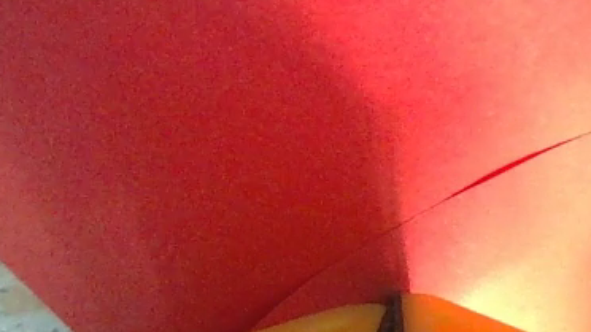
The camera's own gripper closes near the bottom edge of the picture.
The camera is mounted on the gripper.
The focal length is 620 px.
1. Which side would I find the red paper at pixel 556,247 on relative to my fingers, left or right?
right
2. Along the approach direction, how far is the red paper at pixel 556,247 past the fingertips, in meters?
approx. 0.013 m
